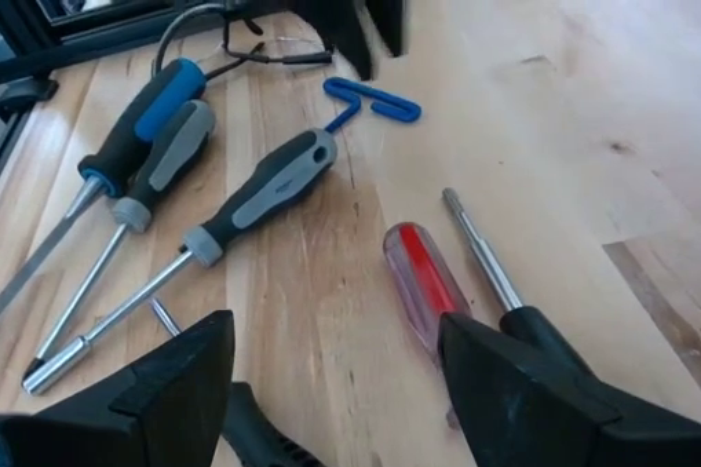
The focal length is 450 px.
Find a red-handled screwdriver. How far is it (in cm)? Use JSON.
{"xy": [427, 287], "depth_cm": 18.2}
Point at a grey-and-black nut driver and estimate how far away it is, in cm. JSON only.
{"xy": [247, 193], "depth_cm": 23.4}
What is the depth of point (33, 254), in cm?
25.5
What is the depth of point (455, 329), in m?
0.097
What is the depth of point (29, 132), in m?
0.370
